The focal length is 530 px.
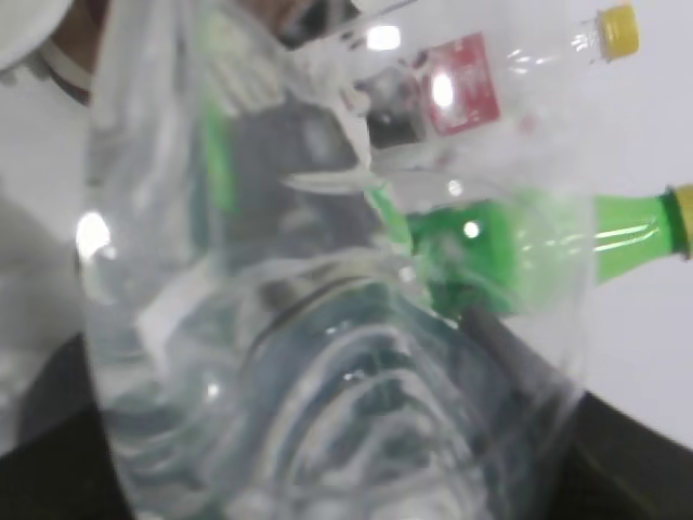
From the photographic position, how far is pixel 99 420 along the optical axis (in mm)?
76

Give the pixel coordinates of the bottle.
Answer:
(325, 324)

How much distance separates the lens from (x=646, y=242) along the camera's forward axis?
23.4 cm

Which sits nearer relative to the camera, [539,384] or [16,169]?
[539,384]

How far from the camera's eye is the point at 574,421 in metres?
0.076

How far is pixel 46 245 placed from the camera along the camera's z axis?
0.183 m

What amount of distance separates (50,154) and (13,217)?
1.14 inches

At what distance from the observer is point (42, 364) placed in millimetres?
174

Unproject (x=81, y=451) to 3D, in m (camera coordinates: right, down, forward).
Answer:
(-0.034, 0.027, 0.069)

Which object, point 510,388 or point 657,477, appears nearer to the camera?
point 657,477

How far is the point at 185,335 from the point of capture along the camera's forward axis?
4.06 inches

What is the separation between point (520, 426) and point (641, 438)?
1.9 cm

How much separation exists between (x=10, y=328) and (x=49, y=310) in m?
0.014

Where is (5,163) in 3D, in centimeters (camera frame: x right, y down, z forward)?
(-11.3, -2.5, 17.7)

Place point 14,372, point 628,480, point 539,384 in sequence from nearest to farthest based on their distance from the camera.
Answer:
point 628,480, point 539,384, point 14,372

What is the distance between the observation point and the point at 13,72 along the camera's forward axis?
7.33 inches

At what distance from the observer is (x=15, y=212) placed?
0.578ft

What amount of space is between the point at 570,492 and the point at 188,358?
0.064 m
